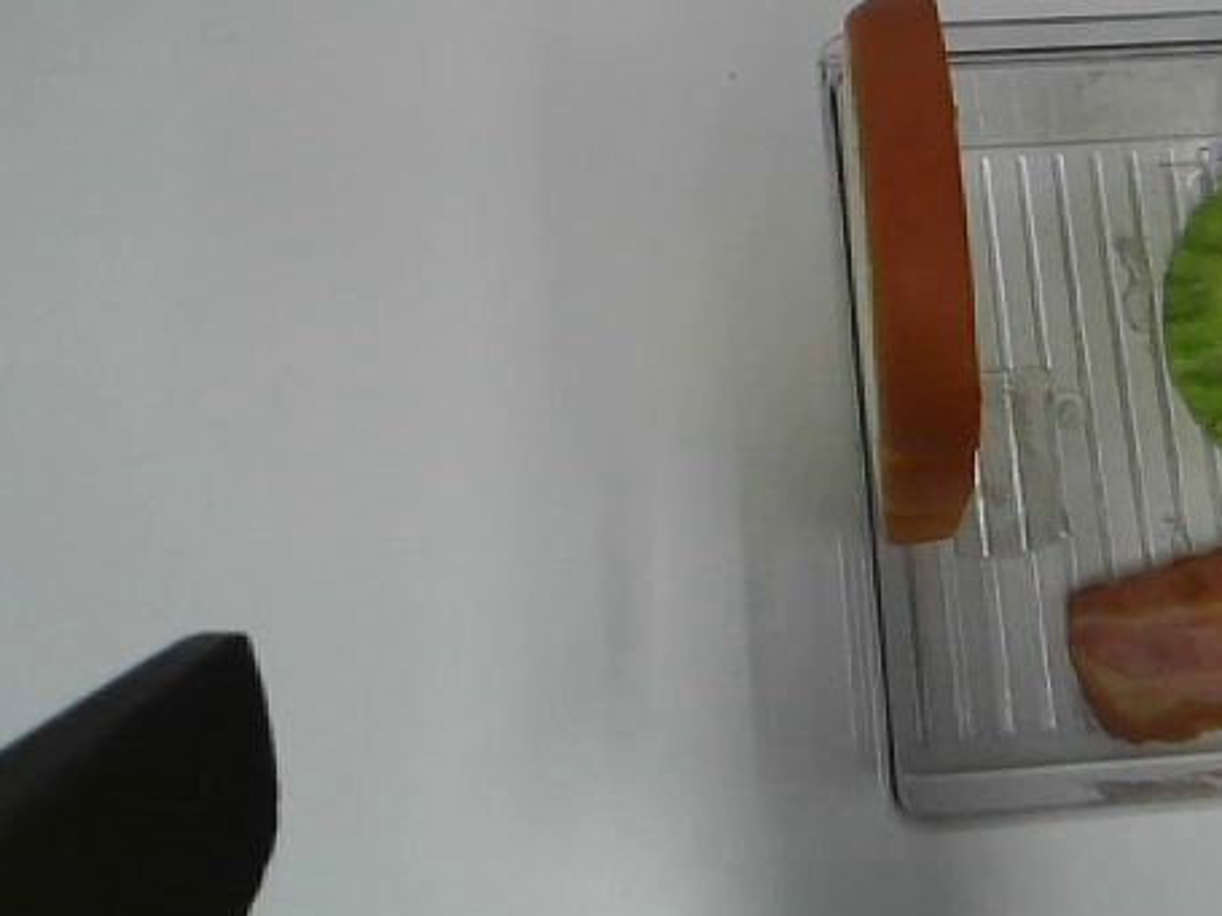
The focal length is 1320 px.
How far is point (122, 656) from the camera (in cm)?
33.8
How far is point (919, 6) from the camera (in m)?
0.262
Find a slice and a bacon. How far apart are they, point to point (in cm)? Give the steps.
Slice: at (901, 81), depth ≈ 25.1 cm
Bacon: at (1193, 646), depth ≈ 35.3 cm
Difference across the image ≈ 15.3 cm
Depth difference = 35.3 - 25.1 = 10.2 cm
Straight-line distance = sqrt(difference across the image^2 + depth difference^2) = sqrt(15.3^2 + 10.2^2) = 18.4 cm
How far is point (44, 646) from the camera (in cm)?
33.7
